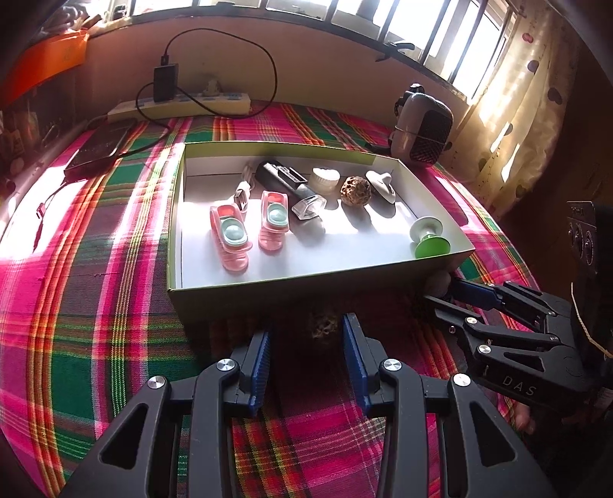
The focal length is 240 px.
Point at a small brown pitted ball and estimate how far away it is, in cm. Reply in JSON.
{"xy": [356, 192], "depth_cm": 20.2}
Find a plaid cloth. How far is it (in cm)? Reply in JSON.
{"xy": [307, 439], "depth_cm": 9.3}
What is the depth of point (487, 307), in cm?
14.5
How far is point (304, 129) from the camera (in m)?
0.342
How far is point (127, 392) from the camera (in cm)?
8.0
